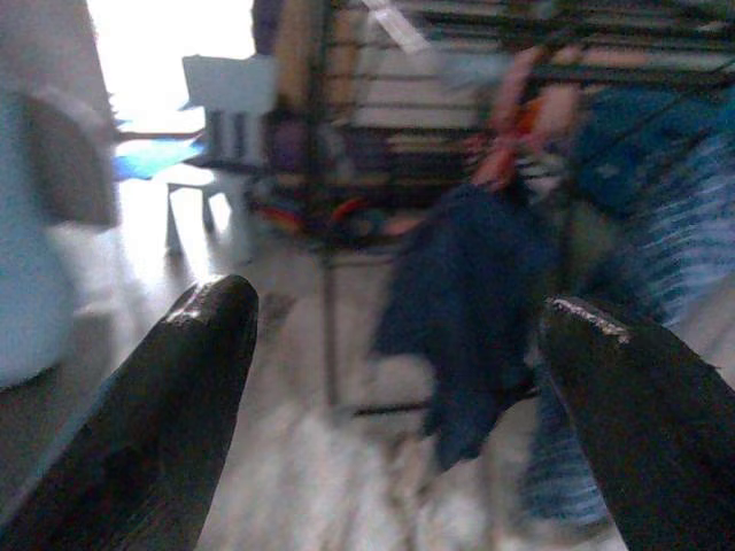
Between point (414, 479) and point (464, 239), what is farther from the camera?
point (414, 479)

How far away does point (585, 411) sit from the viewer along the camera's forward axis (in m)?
0.085

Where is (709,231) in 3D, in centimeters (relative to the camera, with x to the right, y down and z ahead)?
(31.8, -4.1, 43.8)

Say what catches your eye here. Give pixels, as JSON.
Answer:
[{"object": "dark garment", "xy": [471, 300]}]

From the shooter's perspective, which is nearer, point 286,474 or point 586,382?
point 586,382

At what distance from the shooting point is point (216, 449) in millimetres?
78

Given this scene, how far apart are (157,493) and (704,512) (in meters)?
0.071

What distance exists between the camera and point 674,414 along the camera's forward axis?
0.209ft

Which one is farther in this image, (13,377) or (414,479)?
(414,479)

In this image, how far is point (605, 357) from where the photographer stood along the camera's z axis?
0.079 m

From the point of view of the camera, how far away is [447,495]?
3.138ft

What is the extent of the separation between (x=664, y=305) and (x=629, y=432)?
0.481 meters

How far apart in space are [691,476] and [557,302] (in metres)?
0.040

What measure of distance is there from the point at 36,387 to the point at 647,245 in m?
0.770

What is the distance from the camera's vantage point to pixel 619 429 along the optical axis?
0.074m

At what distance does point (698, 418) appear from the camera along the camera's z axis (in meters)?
0.062

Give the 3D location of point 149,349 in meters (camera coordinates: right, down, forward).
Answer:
(-0.034, 0.011, 0.071)

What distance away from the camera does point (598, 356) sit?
3.18 inches
